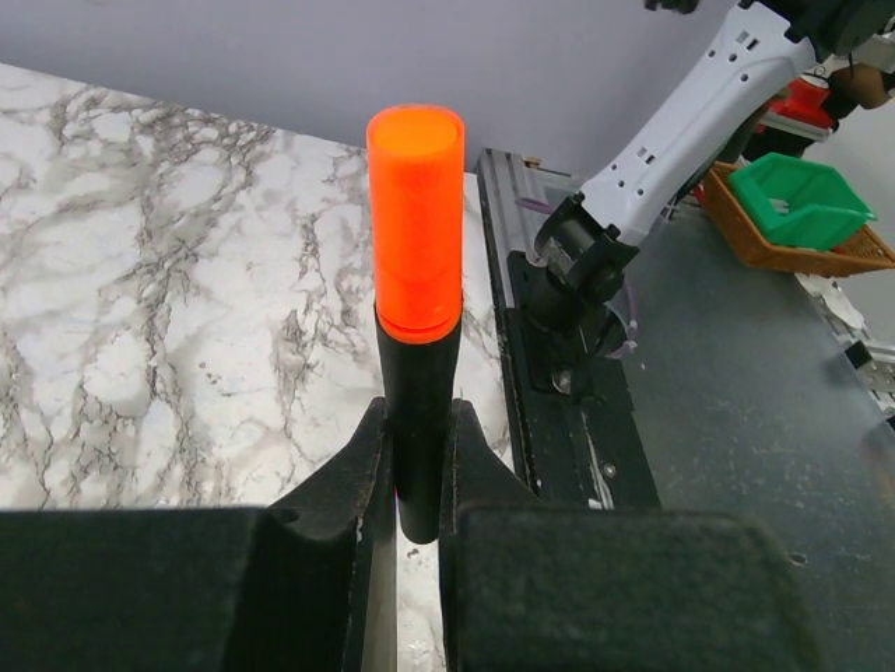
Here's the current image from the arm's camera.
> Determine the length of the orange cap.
4.0 cm
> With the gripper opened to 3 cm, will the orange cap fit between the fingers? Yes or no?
yes
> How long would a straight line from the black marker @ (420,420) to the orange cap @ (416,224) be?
4.4 cm
